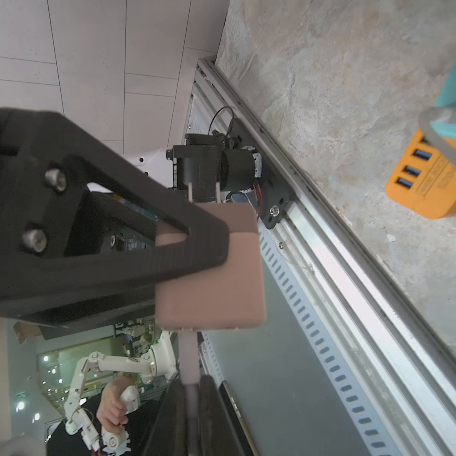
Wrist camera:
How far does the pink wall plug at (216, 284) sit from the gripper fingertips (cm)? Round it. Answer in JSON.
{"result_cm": 4}
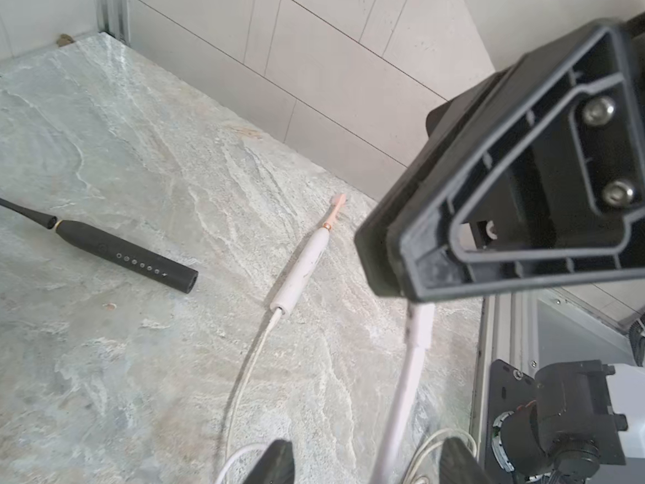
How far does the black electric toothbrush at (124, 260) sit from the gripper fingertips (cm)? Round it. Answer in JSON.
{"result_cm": 36}
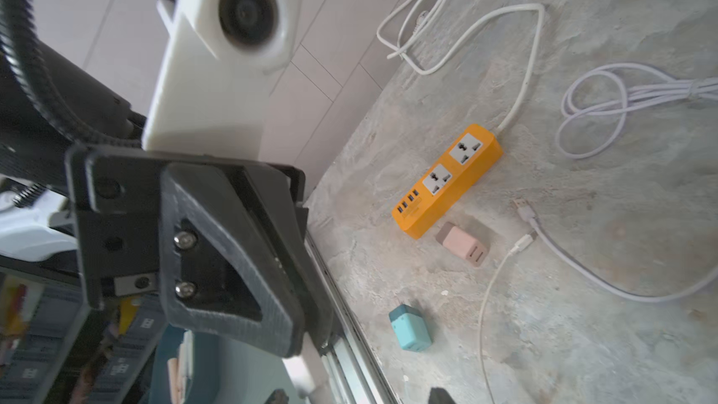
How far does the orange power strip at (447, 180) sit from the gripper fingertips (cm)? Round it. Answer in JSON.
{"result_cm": 33}
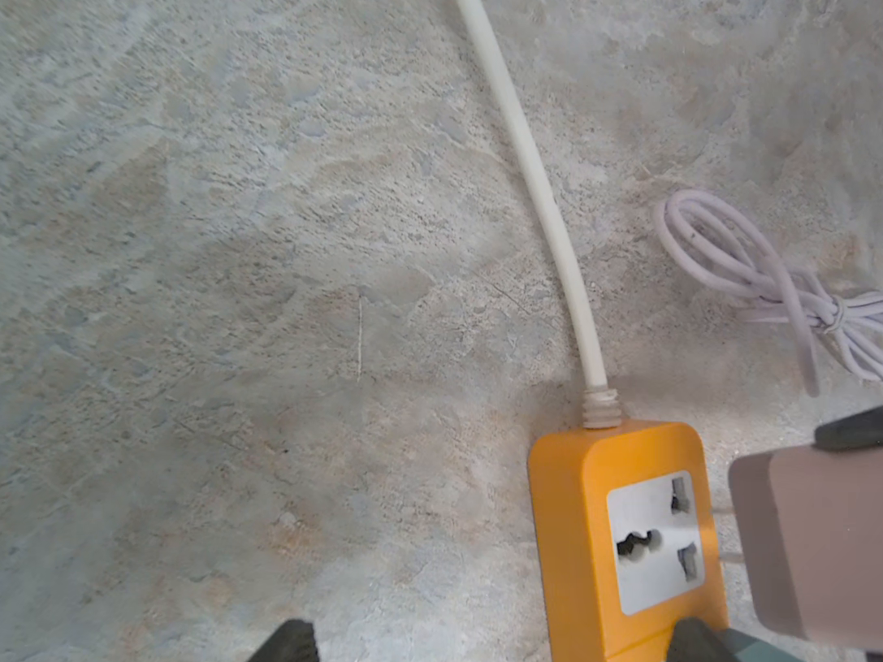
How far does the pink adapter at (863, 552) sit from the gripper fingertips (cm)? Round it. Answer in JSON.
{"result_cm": 10}
